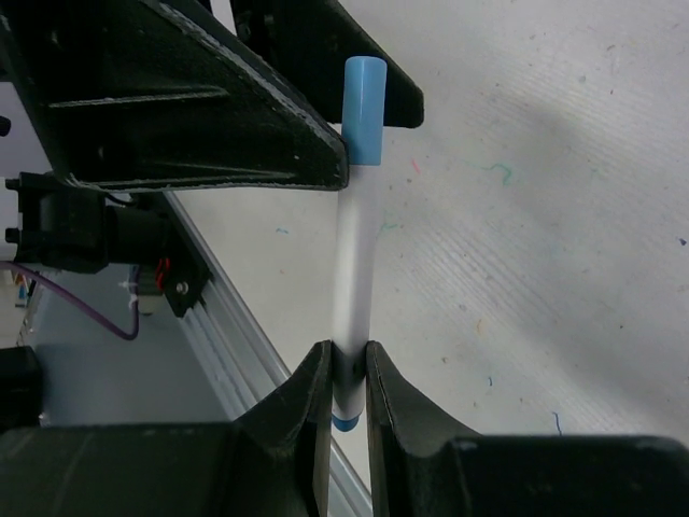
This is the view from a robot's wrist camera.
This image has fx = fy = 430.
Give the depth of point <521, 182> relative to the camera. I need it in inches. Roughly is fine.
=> About 10 in from the camera.
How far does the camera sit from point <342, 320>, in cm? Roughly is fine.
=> The depth is 14 cm.
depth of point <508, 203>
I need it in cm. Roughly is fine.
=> Looks like 25 cm.
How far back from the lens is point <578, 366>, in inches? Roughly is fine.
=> Close to 9 in.
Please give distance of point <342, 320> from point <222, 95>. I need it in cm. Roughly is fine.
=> Best guess: 7 cm.
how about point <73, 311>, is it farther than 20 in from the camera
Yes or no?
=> Yes.
